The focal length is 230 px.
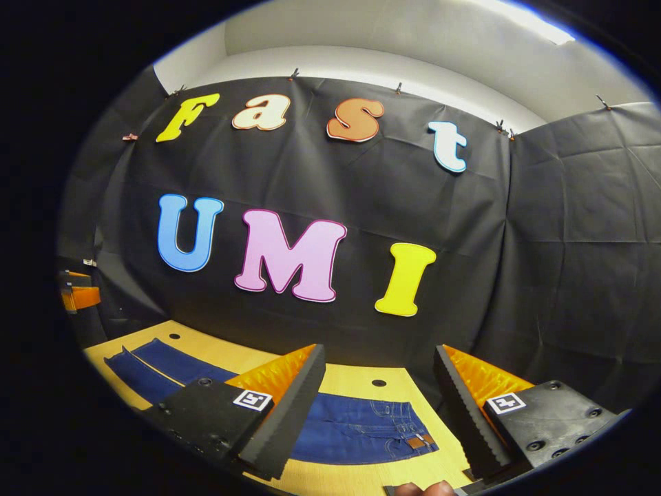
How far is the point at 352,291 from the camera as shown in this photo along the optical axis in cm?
69.6

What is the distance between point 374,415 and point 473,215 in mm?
799

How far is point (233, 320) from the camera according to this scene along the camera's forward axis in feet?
2.321

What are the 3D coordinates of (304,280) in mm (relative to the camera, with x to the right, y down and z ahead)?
(-84, 113, 688)

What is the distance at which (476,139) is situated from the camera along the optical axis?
27.76 inches

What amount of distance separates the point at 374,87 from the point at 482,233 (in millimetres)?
912

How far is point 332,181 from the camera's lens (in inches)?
28.69

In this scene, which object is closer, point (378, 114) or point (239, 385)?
point (239, 385)

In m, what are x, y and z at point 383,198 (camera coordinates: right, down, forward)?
(0.173, -0.190, 0.698)

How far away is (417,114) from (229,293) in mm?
1115

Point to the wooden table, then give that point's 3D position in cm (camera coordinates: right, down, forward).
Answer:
(359, 382), at (7.2, 50.0, 59.3)

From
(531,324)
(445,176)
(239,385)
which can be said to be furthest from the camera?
(445,176)

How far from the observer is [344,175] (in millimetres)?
728

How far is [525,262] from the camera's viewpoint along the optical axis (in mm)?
541

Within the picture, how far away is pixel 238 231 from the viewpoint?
0.726m

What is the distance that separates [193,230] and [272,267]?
35.8 centimetres

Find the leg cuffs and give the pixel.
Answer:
(153,362)

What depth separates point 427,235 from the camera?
679mm
